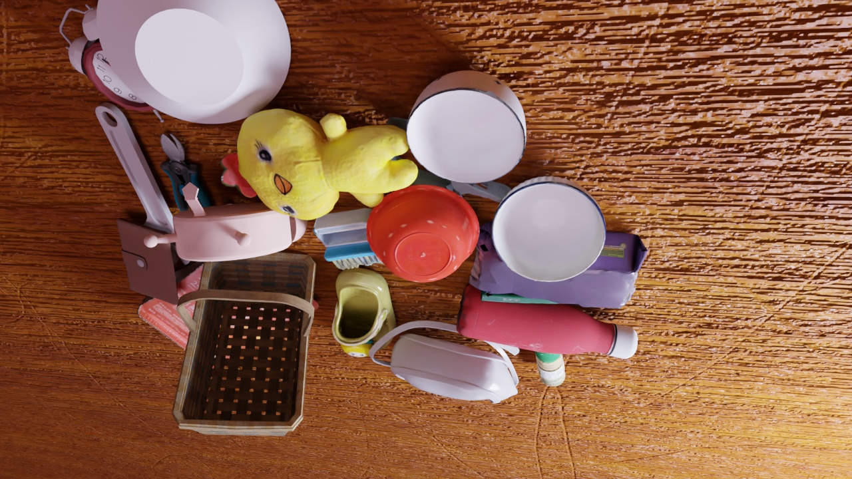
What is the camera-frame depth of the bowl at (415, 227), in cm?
68.7
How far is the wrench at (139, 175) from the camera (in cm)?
79.4
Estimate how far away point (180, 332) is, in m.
0.888
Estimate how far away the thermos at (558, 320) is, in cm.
81.9
